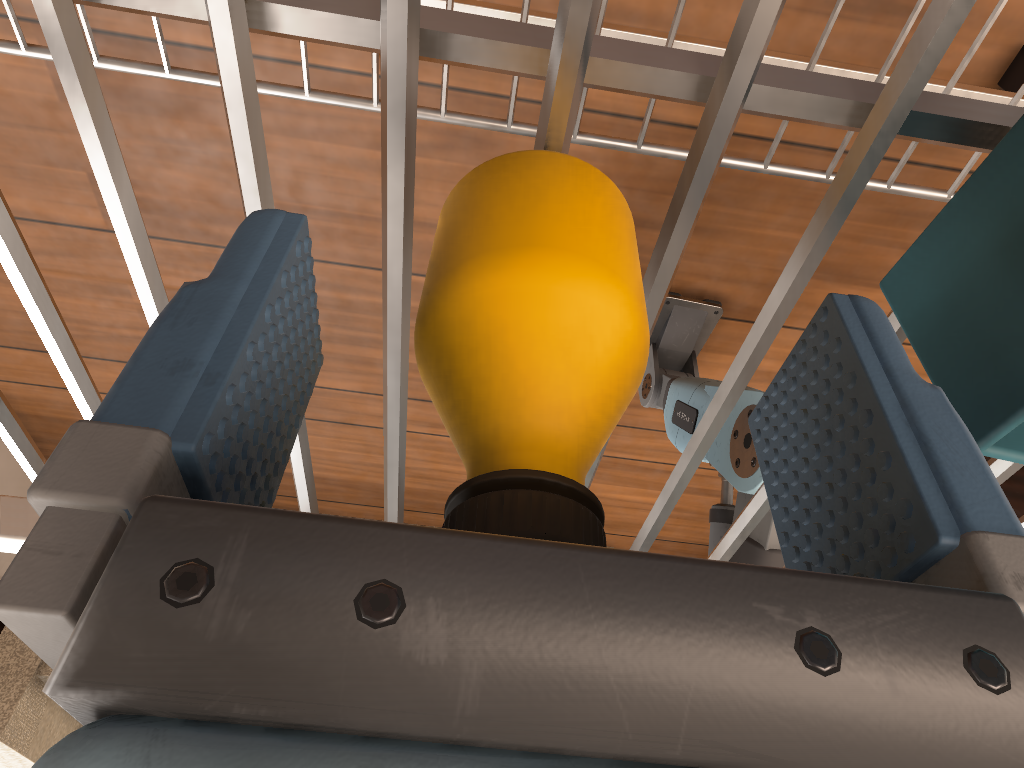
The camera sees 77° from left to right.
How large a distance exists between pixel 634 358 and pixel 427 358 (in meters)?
0.039

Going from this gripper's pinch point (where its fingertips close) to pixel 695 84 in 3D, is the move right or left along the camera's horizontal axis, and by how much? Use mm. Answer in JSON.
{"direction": "right", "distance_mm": 31}

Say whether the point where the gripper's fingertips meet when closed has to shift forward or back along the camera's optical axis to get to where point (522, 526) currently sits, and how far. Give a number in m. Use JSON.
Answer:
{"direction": "back", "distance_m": 0.040}

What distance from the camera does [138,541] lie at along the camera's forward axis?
62mm

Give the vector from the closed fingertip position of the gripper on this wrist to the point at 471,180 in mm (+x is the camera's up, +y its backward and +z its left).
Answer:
(33, -11, 18)

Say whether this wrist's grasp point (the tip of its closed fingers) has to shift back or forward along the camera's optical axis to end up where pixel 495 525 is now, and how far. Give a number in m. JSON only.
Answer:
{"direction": "back", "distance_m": 0.040}

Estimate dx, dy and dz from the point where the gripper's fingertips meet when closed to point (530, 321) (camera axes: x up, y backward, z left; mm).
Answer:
(0, 20, 6)

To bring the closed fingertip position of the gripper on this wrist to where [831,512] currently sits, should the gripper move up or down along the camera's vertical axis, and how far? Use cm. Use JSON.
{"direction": "down", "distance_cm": 3.3}

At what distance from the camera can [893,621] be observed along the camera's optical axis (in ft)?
0.222

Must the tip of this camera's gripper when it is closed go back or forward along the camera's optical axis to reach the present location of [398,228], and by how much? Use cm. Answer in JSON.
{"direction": "forward", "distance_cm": 3.2}

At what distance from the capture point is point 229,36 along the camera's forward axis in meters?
0.131

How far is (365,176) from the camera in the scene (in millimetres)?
1090

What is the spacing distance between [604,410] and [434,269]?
0.146ft

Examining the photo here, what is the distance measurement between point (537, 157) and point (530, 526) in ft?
0.276

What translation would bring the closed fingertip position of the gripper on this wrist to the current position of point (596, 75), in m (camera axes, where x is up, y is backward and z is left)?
(0.056, -0.011, -0.010)

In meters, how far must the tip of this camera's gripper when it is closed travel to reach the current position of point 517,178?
0.032

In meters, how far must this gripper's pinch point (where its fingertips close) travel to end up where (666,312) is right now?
1.154

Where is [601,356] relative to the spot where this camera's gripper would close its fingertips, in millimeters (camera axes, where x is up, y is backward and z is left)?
(-6, 18, -7)

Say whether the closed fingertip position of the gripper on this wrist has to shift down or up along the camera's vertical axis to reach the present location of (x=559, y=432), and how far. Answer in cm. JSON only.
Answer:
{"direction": "down", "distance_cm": 1.9}

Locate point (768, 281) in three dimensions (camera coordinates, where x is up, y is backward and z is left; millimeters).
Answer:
(190, -1206, -477)
